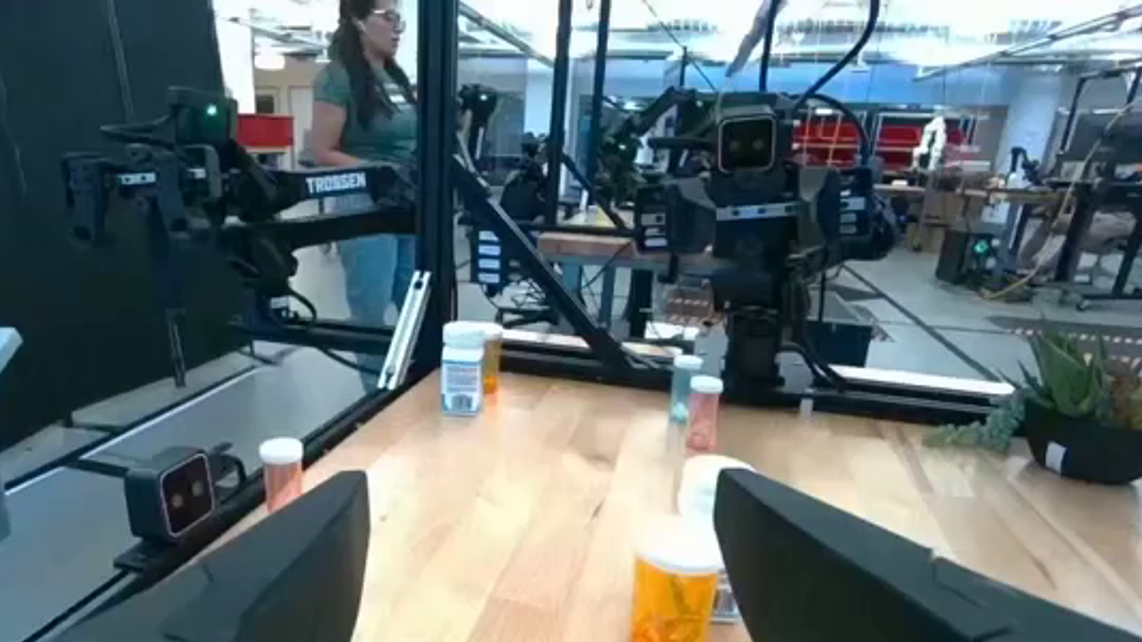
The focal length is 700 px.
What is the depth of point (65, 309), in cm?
258.6
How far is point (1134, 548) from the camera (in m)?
0.478
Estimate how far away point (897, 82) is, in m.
4.648
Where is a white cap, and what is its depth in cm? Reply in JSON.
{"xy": [283, 450], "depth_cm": 43.9}
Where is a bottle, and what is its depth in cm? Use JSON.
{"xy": [463, 334], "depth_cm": 65.5}
